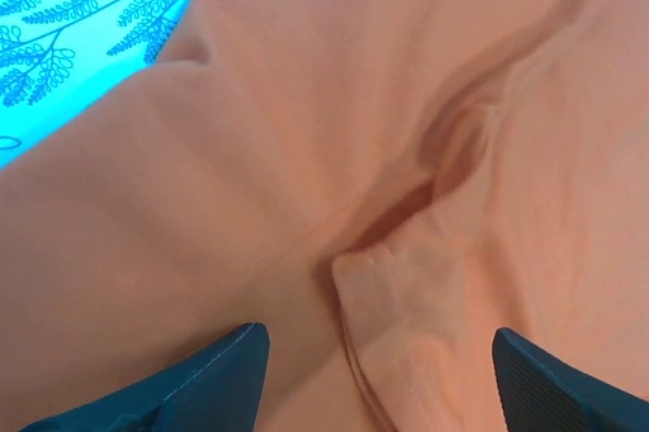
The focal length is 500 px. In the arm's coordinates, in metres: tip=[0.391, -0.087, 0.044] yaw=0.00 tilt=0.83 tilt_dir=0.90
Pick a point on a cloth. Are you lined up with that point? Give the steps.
Cloth: at (385, 165)
Going straight down, the gripper lands at: (334, 313)
Offset right in the picture ≈ 0.023 m
Offset up in the picture ≈ 0.049 m
Picture right, in the arm's axes = (cos(yaw), sin(yaw)) = (cos(0.00), sin(0.00)) = (1.000, 0.000)
Picture up, in the arm's axes = (-sin(yaw), cos(yaw)) = (0.000, 1.000)
Move = offset right × picture right + offset up × picture up = 0.023 × (1.000, 0.000) + 0.049 × (0.000, 1.000) = (0.023, 0.049) m
Target = tip + move = (0.391, -0.087) + (0.023, 0.049) = (0.414, -0.038) m
Distance to move = √(0.023² + 0.049²) = 0.054 m
Lined up (within 0.02 m)? 0.054 ≥ 0.02, so no
